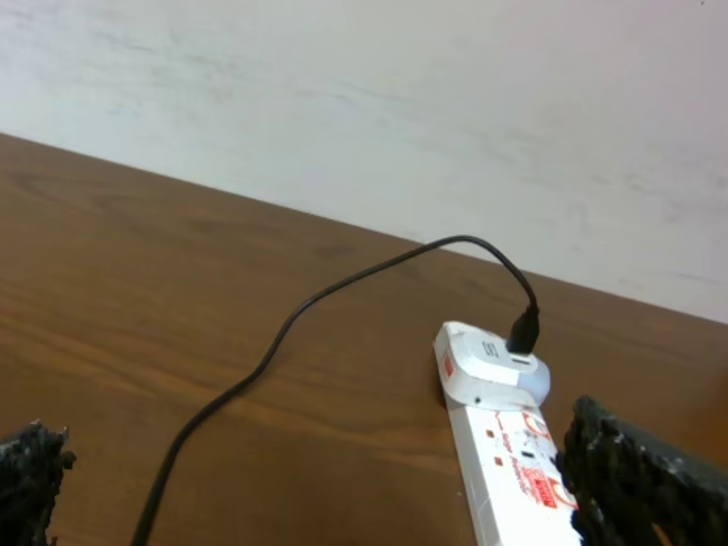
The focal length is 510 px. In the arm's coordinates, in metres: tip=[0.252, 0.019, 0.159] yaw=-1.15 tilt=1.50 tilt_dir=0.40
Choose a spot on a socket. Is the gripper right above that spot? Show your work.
Socket: pixel (513, 456)
Where the gripper would land: below the image
Offset right in the image ≈ 0.161 m
Offset up in the image ≈ 0.150 m
Image right, in the arm's axes = (cos(yaw), sin(yaw)) = (cos(-1.15), sin(-1.15)) = (0.408, -0.913)
Image up, in the arm's axes = (-sin(yaw), cos(yaw)) = (0.913, 0.408)
Move = offset right · image right + offset up · image up = 0.161 · (0.408, -0.913) + 0.150 · (0.913, 0.408) = (0.203, -0.086) m
New position = tip + move = (0.252, 0.019) + (0.203, -0.086) = (0.455, -0.067) m
Distance to move = √(0.203² + (-0.086)²) = 0.220 m
Lined up (within 0.02 m)? 0.220 ≥ 0.02, so no
